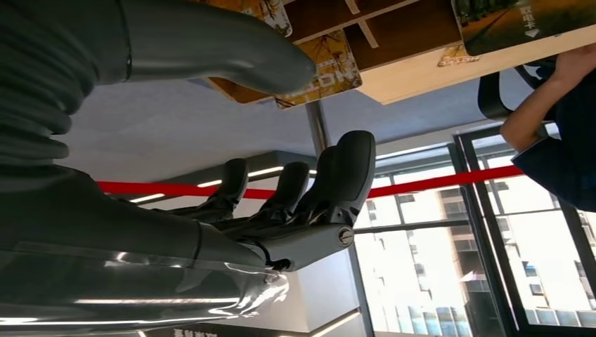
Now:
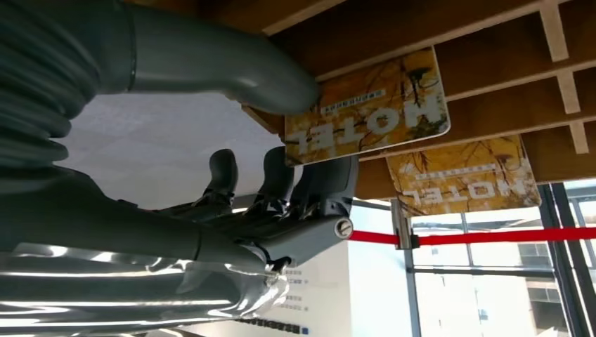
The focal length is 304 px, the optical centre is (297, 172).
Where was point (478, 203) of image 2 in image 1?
[327, 89]
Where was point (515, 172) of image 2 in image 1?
[345, 63]
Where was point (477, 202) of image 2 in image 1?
[326, 88]
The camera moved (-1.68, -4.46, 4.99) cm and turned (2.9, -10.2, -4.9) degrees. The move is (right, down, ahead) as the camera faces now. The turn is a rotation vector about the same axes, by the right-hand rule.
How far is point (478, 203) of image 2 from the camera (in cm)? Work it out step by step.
Match in image 1: (327, 89)
Lens distortion: small
Without the rotation = (327, 89) rotated by (-2.9, 10.2, 4.9) degrees = (389, 108)
Parallax in y = 108 - 203 = -95 px
Pixels from centre = 108 - 172 = -64 px
Depth = (focal length * move down - pixels from centre * move ahead) / parallax = (304 * (-4.46) - (-64) * 4.99) / (-95) = (-1355.84 - (-319.36)) / (-95) = -1036.48 / (-95) = 10.9 cm
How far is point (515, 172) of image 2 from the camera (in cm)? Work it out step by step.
Match in image 1: (345, 63)
Lens distortion: small
Without the rotation = (345, 63) rotated by (-2.9, 10.2, 4.9) degrees = (410, 82)
Parallax in x = 410 - 515 = -105 px
Pixels from centre = 410 - 297 = 113 px
Depth = (focal length * move right - pixels from centre * move ahead) / parallax = (304 * (-1.68) - 113 * 4.99) / (-105) = (-510.72 - 563.87) / (-105) = -1074.59 / (-105) = 10.2 cm
